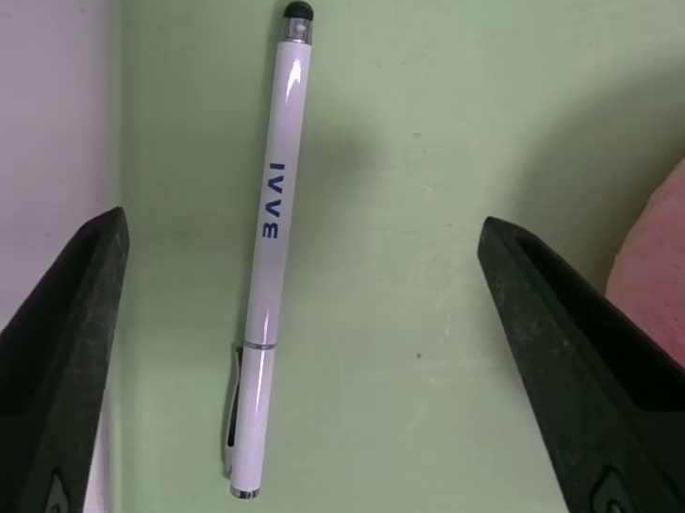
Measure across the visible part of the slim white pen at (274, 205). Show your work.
Real size: about 14.6 cm
Opposite edges: (240, 498), (298, 0)
Apparent size = sqrt((298 - 240)^2 + (498 - 0)^2) = 501 px
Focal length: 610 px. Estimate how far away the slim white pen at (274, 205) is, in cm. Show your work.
Distance from the camera = focal length * real size / apparent size = 610 * 14.6 / 501 = 17.8 cm
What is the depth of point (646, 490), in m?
0.07
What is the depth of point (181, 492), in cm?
18.9
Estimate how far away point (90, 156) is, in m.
0.17
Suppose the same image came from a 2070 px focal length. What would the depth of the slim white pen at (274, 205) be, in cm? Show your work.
Distance from the camera = focal length * real size / apparent size = 2070 * 14.6 / 501 = 60.3 cm
